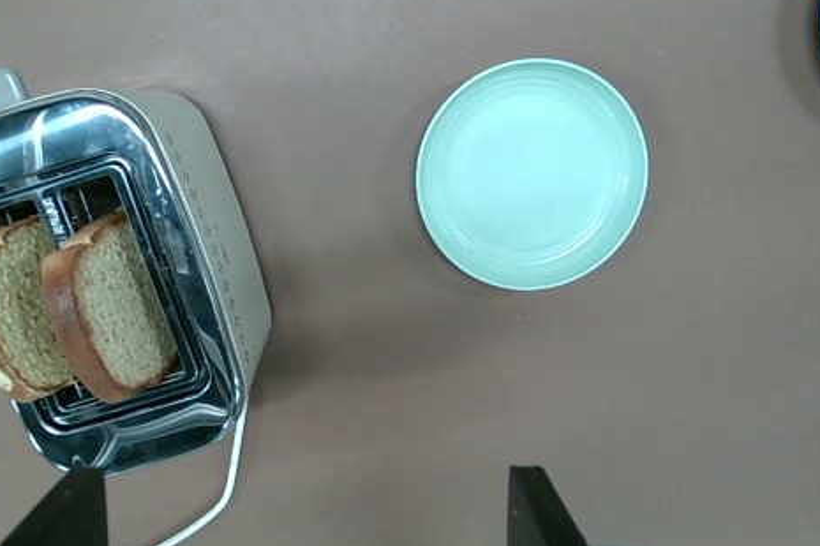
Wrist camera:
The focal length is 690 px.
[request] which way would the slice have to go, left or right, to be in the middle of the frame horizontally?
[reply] right
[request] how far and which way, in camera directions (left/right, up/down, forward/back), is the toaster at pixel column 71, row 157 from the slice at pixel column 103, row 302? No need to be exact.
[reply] left 23 millimetres, then up 87 millimetres, then forward 9 millimetres
